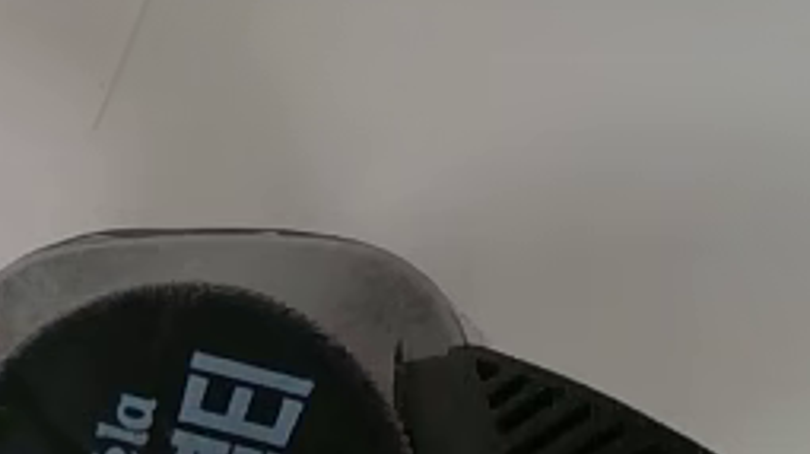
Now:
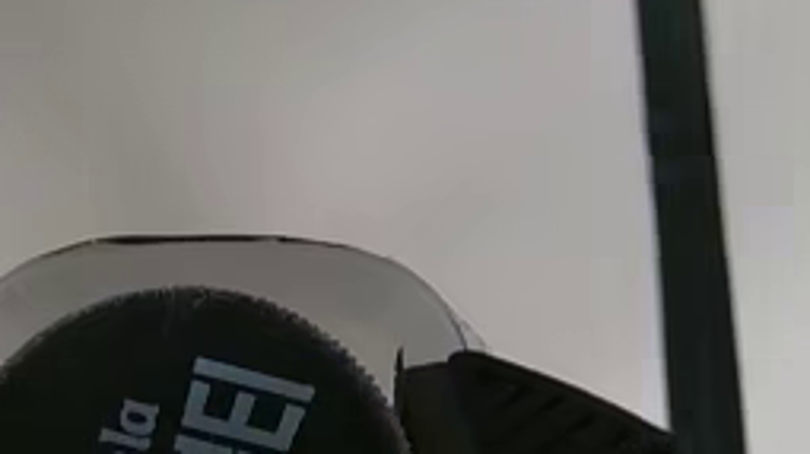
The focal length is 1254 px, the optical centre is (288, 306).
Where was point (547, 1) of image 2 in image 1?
out of view
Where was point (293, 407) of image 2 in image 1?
moved
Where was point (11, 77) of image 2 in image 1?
out of view
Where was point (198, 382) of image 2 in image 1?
moved
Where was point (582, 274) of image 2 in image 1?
out of view
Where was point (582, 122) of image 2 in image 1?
out of view
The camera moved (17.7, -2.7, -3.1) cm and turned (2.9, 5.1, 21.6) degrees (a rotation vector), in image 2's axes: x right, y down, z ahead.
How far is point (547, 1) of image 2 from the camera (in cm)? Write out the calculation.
In image 1: out of view, so can't triangulate
Estimated depth: about 33.1 cm
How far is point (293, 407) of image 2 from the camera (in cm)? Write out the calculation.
In image 1: it moved, so can't triangulate
Estimated depth: about 9.3 cm
